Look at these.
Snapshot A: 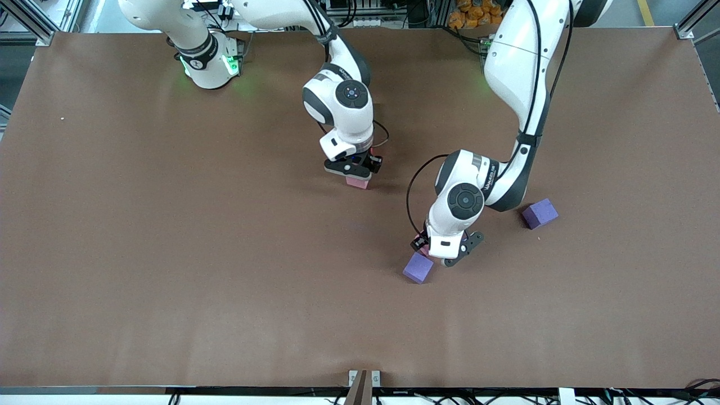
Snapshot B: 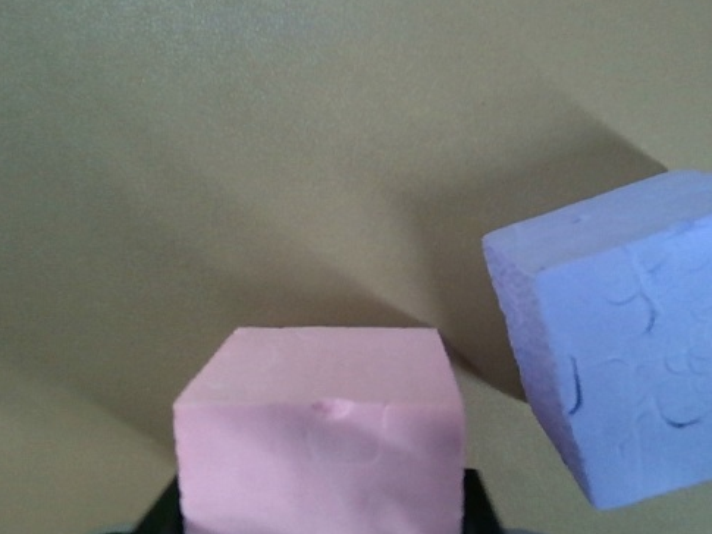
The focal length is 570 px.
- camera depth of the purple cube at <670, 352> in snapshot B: 4.5 inches
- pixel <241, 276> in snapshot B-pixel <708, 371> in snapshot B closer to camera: Pixel <708, 371> in snapshot B
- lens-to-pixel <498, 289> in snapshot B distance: 6.5 inches
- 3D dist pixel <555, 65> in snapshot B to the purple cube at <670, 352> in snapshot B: 3.5 inches
